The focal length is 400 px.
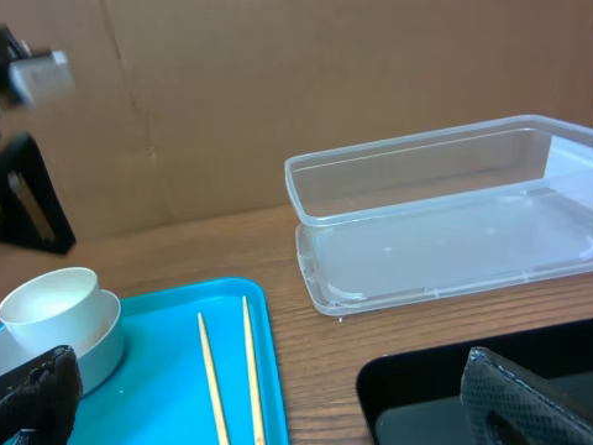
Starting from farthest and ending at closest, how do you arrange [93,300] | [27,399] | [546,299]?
[546,299]
[93,300]
[27,399]

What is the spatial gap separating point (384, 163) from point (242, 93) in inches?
8.65

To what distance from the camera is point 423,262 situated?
1.242ft

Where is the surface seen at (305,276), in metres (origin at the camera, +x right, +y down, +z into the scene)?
(0.009, 0.059, 0.440)

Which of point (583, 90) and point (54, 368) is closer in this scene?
point (54, 368)

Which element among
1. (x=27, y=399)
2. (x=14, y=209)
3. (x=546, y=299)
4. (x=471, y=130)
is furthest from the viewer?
(x=471, y=130)

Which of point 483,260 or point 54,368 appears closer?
point 54,368

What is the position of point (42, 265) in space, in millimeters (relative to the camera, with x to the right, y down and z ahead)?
(-379, 64, 570)

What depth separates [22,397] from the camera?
71 mm

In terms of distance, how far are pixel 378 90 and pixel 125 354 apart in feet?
1.527

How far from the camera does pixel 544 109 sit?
2.020ft

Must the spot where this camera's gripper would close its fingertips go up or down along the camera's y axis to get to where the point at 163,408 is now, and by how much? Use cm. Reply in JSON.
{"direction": "down", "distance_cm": 11.2}

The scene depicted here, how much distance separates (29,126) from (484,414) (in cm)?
64.1

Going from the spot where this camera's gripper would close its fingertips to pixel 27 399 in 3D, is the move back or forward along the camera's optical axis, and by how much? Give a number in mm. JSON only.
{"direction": "back", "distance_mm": 22}

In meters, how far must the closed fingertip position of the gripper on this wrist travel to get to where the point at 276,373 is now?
0.226

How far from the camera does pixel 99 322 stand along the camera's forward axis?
12.87 inches

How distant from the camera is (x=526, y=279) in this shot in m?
0.390

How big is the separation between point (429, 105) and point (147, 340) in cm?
48.9

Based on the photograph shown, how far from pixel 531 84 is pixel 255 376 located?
564 mm

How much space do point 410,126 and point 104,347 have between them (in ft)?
1.633

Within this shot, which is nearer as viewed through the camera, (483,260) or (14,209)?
(14,209)

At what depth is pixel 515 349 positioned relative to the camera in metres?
0.282

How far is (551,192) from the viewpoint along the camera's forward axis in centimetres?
35.5

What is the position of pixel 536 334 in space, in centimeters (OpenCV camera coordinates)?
(16.1, 7.5, 28.0)

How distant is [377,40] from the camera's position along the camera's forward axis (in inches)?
21.40

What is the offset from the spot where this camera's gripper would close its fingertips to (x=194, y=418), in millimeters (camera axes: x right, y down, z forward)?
(-70, 113, 202)

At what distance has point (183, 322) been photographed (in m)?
0.404
